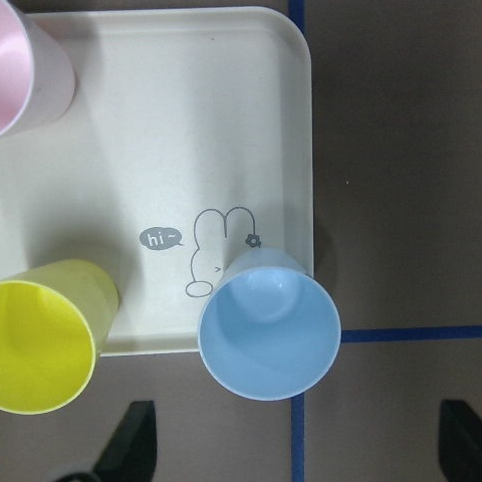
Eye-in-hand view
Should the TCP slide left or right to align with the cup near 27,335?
It's left for the cup near 27,335.
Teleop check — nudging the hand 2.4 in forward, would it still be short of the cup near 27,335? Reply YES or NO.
YES
